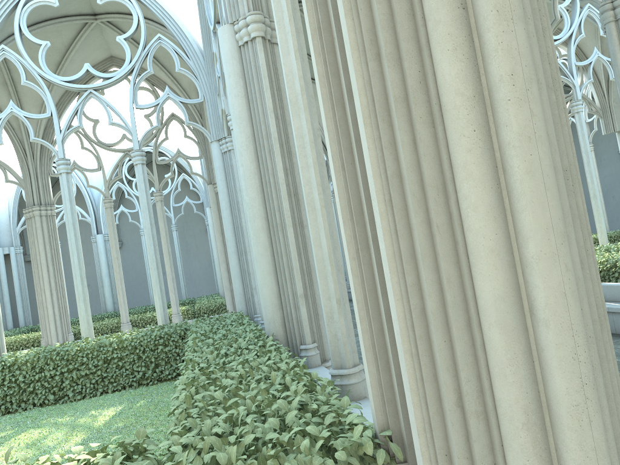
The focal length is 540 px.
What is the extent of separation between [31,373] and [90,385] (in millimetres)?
872

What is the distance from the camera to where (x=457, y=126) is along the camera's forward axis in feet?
4.86

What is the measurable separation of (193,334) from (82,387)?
309 cm

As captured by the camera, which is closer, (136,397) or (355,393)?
(355,393)

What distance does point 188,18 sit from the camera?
11.0m

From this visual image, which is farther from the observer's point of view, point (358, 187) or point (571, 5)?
point (571, 5)

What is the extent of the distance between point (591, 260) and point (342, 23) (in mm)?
1062

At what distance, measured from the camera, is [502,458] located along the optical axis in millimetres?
1470

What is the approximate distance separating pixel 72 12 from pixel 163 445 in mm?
11444

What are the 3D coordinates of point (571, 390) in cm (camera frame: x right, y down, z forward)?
(66, 40, 136)

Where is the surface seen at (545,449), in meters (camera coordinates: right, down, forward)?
(0.62, 0.57, 1.42)

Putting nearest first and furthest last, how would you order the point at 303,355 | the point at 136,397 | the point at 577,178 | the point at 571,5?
the point at 577,178
the point at 303,355
the point at 136,397
the point at 571,5

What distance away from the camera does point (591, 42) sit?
1663 centimetres

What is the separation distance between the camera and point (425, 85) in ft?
5.11

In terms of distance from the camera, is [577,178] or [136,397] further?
[136,397]

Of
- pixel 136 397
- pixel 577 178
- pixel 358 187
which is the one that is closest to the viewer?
pixel 577 178

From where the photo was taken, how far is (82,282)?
9325 millimetres

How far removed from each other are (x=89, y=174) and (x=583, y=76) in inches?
752

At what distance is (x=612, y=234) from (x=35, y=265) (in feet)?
55.9

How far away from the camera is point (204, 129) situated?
391 inches

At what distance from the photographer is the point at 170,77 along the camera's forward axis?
1364 centimetres

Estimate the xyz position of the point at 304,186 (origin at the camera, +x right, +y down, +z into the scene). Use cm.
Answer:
(-4, -32, 382)

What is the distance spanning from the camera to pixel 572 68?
11.6m
